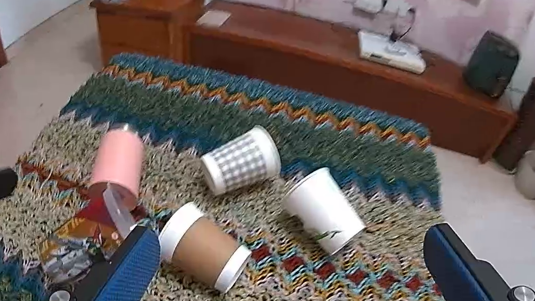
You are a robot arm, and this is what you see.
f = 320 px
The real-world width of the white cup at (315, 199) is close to 6.1 cm.
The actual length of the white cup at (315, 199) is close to 8.7 cm.
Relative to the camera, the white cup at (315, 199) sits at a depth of 35.3 cm.
